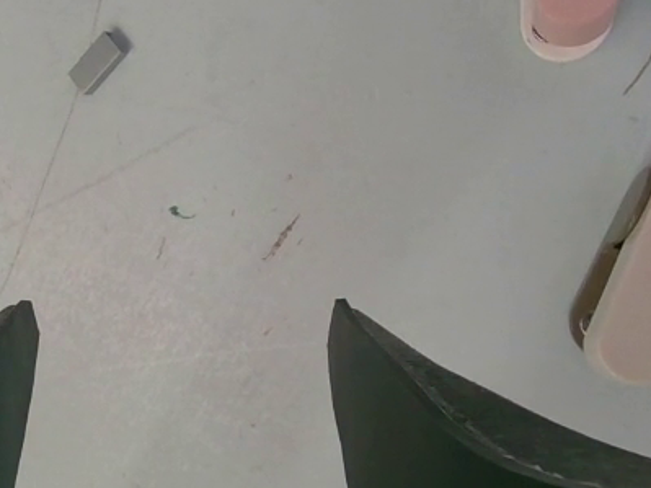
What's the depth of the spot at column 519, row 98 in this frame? 0.262 meters.
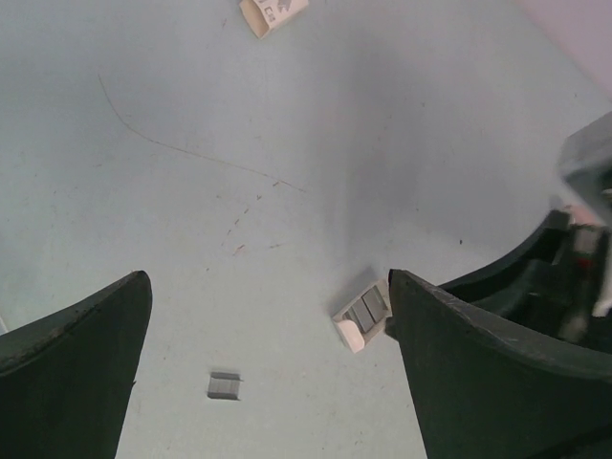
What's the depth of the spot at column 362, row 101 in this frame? 0.385 meters.
